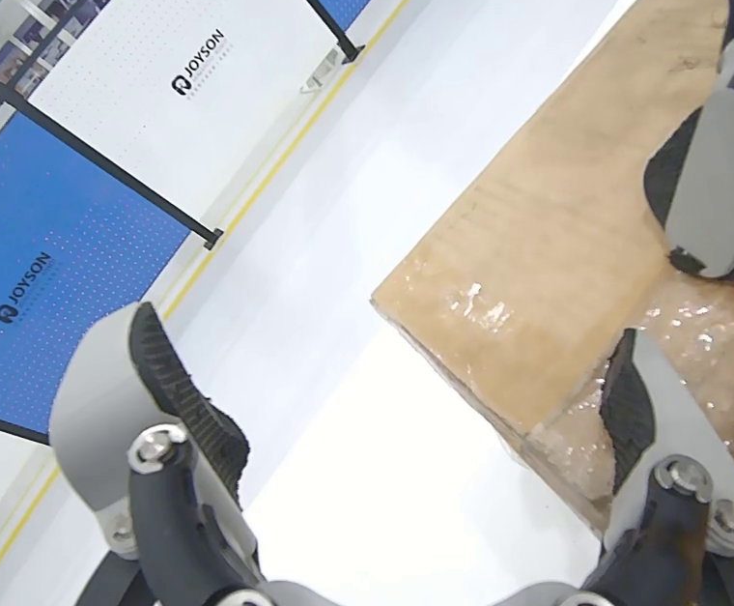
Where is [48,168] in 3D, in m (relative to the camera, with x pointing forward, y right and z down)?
(2.273, -1.487, -0.628)

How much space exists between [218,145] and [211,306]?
0.961 m

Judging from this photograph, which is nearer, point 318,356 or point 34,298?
point 318,356

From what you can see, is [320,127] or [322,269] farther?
[320,127]

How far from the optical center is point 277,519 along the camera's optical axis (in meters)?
0.395

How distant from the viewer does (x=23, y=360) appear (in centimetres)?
241.5

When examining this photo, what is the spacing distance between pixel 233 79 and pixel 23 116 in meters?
0.988

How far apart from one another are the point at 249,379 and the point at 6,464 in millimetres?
1726

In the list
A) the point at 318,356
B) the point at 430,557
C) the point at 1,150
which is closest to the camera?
the point at 430,557

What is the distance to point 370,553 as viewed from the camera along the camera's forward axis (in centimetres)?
31.6

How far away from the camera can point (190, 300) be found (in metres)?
2.479

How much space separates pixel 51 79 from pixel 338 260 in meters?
1.615

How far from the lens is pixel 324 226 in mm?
1973

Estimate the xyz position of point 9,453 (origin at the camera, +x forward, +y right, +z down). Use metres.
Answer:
(2.458, -1.859, 0.779)

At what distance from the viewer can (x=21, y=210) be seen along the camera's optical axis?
7.426ft

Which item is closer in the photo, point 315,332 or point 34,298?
point 315,332

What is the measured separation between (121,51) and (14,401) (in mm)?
1805

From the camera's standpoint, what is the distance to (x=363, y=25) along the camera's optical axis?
2982mm

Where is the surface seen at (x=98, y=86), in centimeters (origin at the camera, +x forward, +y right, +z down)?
(227.6, -126.2, -101.5)

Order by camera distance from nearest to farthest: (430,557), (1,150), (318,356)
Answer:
(430,557) → (318,356) → (1,150)

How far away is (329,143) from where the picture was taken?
7.921 ft

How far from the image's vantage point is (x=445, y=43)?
2196 millimetres

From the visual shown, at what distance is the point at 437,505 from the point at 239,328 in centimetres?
177.8
